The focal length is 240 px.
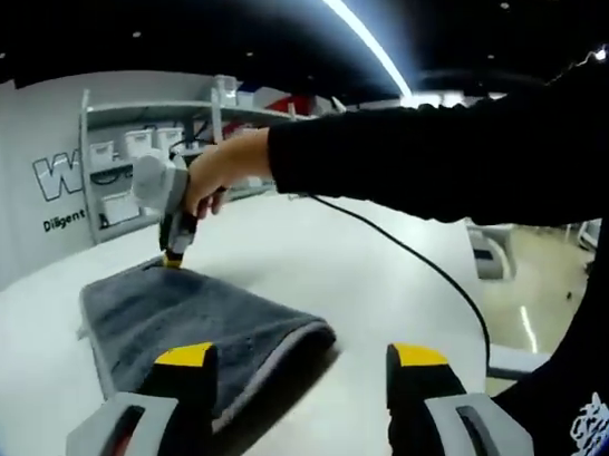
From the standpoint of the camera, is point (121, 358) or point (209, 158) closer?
point (121, 358)

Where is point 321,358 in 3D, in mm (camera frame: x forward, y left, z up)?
(171, -15, -105)

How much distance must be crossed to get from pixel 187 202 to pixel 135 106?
7.073ft

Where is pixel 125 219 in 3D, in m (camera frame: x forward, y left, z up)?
(1.770, 1.680, 0.112)

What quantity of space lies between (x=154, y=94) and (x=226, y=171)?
2.938 metres

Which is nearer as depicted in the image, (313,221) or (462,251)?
(462,251)

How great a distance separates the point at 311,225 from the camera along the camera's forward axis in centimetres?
59.6

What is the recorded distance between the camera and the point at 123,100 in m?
1.774

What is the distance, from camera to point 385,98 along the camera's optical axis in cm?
508.5

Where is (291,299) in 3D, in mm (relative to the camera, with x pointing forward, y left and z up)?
(270, 15, -84)

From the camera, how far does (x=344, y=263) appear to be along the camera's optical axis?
35.4 cm

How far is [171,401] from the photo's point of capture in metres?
0.055

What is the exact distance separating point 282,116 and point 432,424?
373.5 cm

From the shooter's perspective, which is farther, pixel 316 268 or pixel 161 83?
pixel 161 83

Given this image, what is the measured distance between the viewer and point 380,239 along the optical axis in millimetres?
442

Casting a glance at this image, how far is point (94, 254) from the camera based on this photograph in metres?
0.589

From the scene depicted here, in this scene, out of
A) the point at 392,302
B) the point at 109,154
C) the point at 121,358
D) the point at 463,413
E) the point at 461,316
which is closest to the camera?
the point at 463,413

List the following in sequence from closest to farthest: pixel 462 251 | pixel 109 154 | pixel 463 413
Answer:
pixel 463 413
pixel 462 251
pixel 109 154

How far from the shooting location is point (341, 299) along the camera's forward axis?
0.258m

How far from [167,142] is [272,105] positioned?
2460mm

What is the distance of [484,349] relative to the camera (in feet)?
0.446

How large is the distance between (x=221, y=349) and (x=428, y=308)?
0.658 feet

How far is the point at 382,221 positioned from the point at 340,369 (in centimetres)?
46.6
